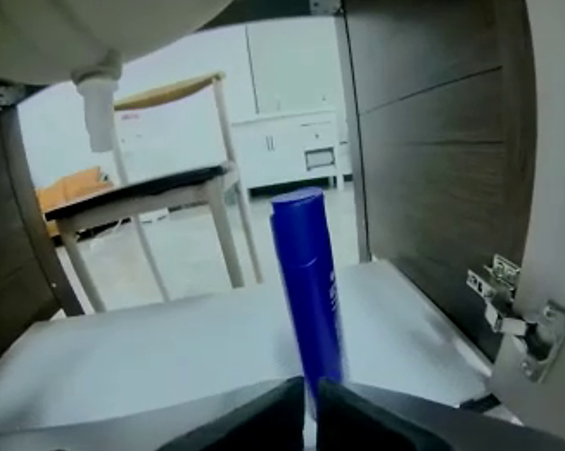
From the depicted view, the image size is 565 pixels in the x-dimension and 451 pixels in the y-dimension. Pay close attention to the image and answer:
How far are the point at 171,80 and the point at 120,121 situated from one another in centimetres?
70.3

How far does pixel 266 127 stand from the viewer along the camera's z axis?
2.279 metres

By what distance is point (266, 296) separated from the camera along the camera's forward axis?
0.373 meters

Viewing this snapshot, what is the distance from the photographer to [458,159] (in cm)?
20.1

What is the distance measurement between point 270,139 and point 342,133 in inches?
28.22

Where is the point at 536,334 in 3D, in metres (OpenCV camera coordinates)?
(0.161, 0.066, 0.111)

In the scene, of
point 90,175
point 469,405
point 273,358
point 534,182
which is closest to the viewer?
point 534,182

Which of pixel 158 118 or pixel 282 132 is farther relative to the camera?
pixel 158 118

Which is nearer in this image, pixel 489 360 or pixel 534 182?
pixel 534 182

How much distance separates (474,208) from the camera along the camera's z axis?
0.620 feet

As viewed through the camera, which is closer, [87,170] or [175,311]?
[175,311]

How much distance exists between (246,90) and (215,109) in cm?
38.4

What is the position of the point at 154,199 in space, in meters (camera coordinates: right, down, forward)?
(-0.220, -0.047, 0.436)

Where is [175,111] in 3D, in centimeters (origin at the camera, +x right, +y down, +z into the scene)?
(-116.1, -123.2, 267.8)

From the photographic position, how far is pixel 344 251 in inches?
48.57

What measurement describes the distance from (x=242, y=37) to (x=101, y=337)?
3.094 metres

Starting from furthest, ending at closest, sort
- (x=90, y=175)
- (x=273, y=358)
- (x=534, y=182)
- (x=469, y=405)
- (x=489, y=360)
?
1. (x=90, y=175)
2. (x=273, y=358)
3. (x=489, y=360)
4. (x=469, y=405)
5. (x=534, y=182)

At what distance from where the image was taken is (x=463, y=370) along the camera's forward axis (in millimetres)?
174

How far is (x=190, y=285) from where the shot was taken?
1153 millimetres

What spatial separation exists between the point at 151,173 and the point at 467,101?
9.619 ft

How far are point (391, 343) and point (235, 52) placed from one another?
122.81 inches

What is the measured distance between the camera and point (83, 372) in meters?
0.271

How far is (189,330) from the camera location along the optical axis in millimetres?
326
